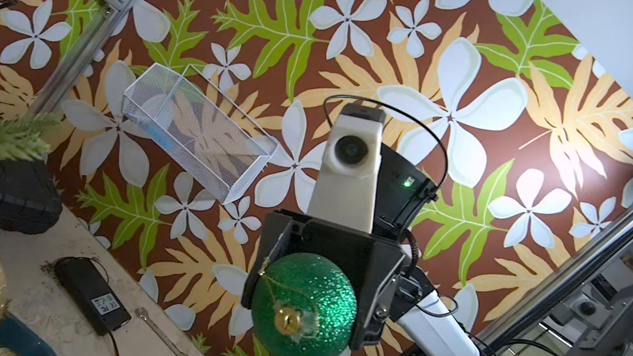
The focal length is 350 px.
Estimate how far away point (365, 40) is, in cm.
70.0
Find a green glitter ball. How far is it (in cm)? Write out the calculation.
Location: (304, 307)
Edge pixels: (253, 297), (352, 323)
Span in pixels = √((352 − 253)² + (323 − 297)²) = 102 px
True span ≈ 5.2 cm
Depth = focal length × true span / span in pixels = 350 × 5.2 / 102 = 17.8 cm
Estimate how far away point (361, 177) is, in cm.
24.5
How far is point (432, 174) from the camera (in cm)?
71.3
